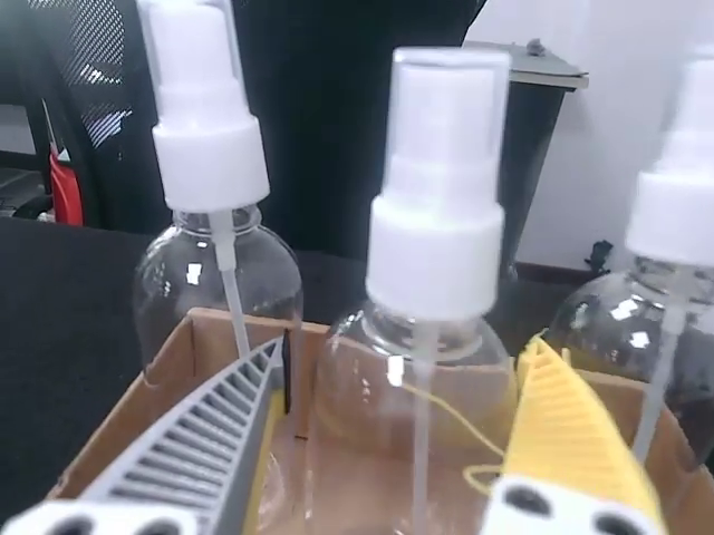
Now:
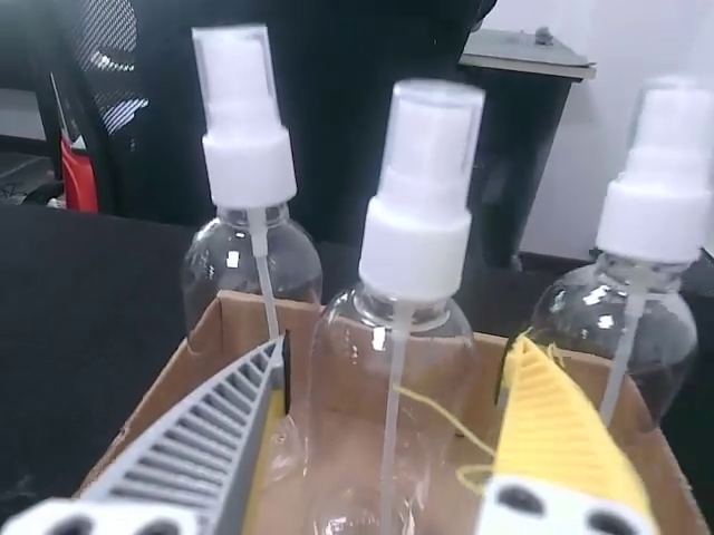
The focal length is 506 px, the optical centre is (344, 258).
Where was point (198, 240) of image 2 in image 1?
[152, 250]
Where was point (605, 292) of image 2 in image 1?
[637, 304]
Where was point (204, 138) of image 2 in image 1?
[155, 129]
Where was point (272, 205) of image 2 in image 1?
[240, 207]
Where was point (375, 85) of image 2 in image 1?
[366, 90]
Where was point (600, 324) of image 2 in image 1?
[633, 343]
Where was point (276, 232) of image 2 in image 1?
[245, 240]
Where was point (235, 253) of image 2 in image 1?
[197, 266]
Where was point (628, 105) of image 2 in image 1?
[622, 113]
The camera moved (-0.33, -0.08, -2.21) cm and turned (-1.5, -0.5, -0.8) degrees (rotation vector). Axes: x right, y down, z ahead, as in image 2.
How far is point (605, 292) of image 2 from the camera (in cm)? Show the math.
Match in image 1: (637, 304)
Lens distortion: small
Without the rotation = (637, 304) rotated by (1.5, 0.5, 0.8) degrees = (642, 295)
Shift in x = 642 - 605 = 37 px
Pixels from centre = 642 - 344 = 298 px
Depth = (focal length * move right - pixels from centre * move ahead) / shift = (506 * (-0.33) - 298 * (-2.21)) / 37 = (-166.98 - (-658.58)) / 37 = 491.6 / 37 = 13.3 cm
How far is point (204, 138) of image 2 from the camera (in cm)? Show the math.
Match in image 1: (155, 129)
Lens distortion: small
Without the rotation = (155, 129) rotated by (1.5, 0.5, 0.8) degrees = (161, 113)
Shift in x = 161 - 204 = -43 px
Pixels from centre = 161 - 344 = -183 px
Depth = (focal length * move right - pixels from centre * move ahead) / shift = (506 * (-0.33) - (-183) * (-2.21)) / (-43) = (-166.98 - 404.43) / (-43) = -571.41 / (-43) = 13.3 cm
